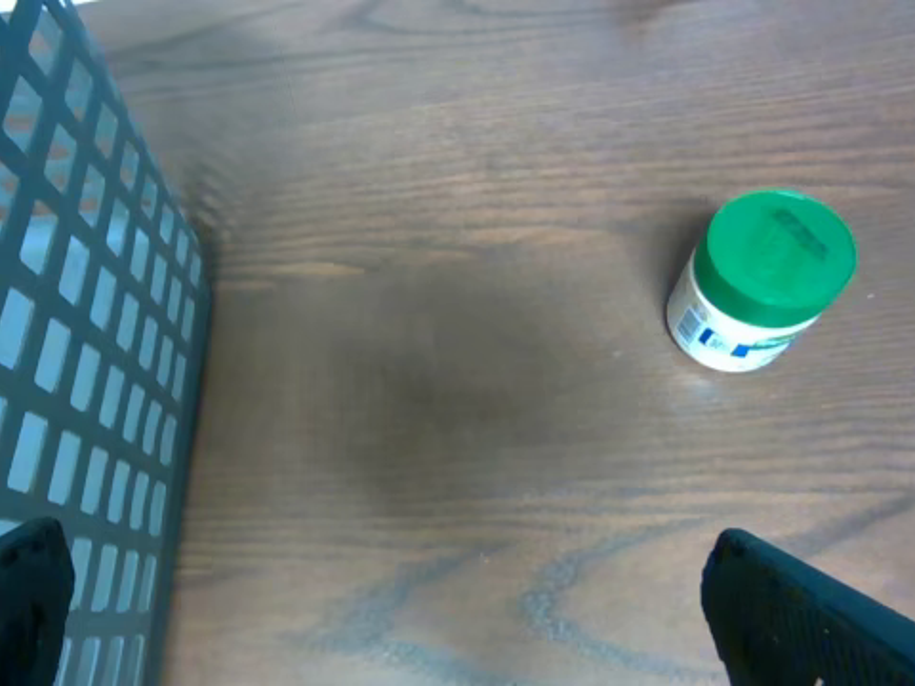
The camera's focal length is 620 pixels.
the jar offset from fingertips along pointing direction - 0.203 metres.
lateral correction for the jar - Right: 0.173 metres.
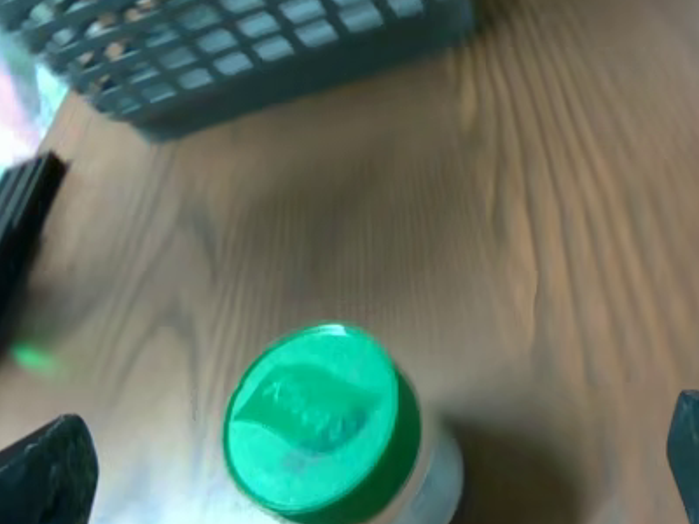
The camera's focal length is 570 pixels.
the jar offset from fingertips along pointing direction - 0.058 metres.
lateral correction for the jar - Left: 0.007 metres.
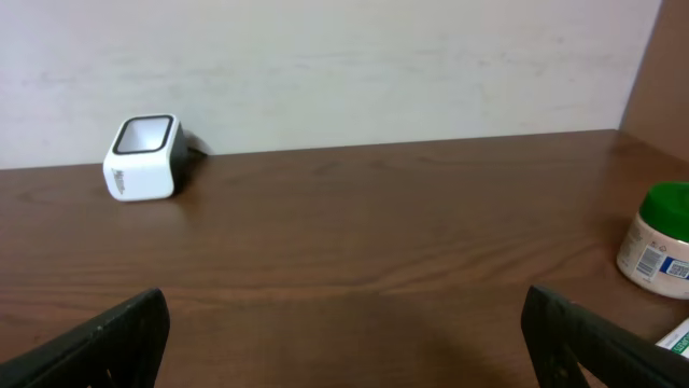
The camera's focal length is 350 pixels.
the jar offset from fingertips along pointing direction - 0.175 metres.
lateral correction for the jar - Right: 0.262 metres.
